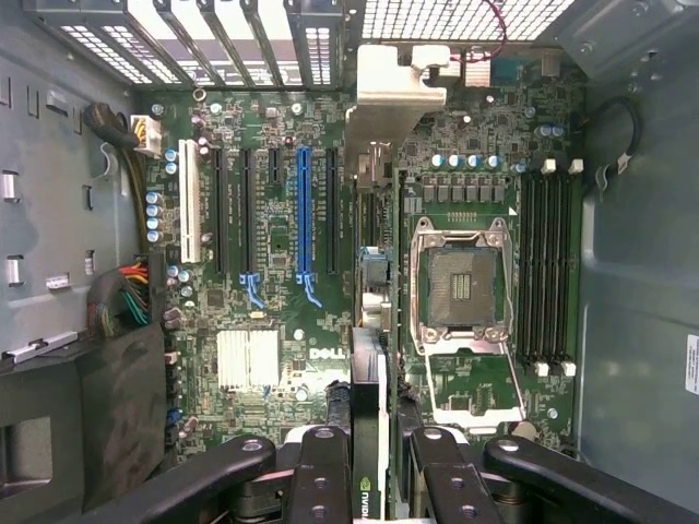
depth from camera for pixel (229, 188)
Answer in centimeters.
31.2 centimeters

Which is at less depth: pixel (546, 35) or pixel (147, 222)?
pixel (546, 35)

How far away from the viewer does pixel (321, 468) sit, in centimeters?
9.1 centimeters

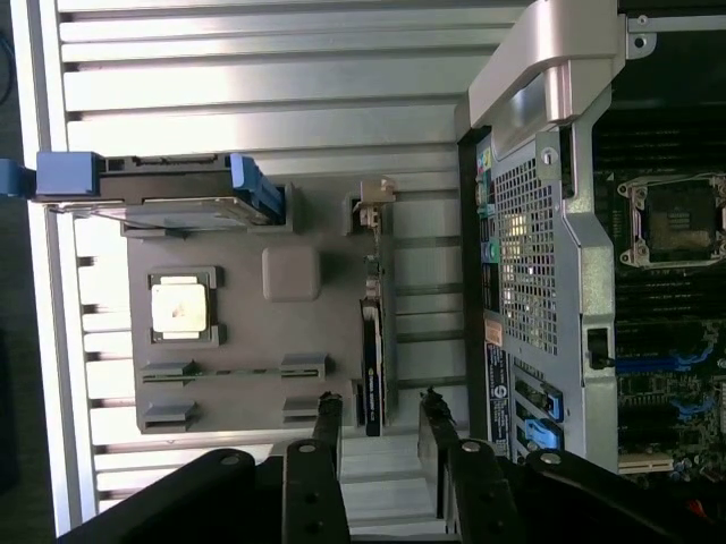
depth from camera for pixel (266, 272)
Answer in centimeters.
22.9 centimeters

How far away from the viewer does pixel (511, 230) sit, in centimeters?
29.6 centimeters

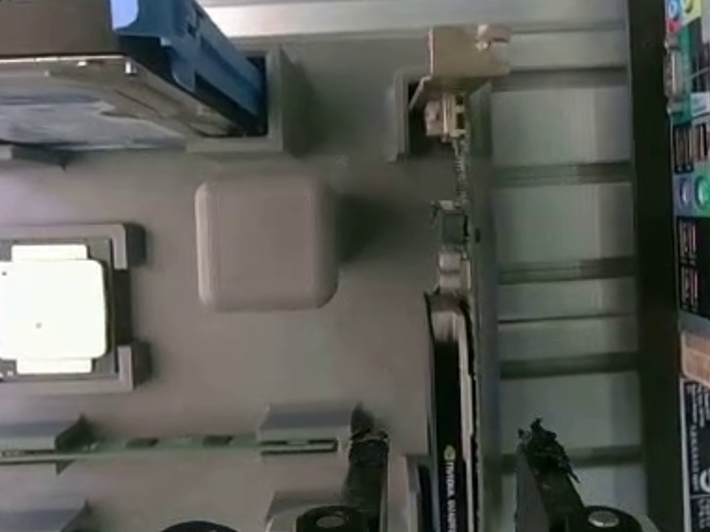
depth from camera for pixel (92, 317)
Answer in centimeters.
29.0 centimeters

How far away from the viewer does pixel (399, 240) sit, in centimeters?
29.8 centimeters

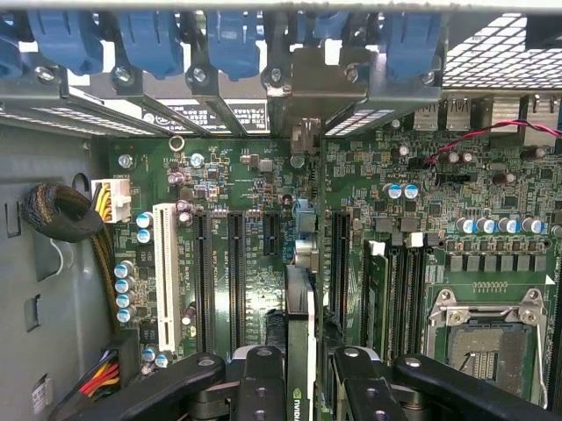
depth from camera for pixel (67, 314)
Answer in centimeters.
17.4 centimeters

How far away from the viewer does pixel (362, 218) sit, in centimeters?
20.7 centimeters

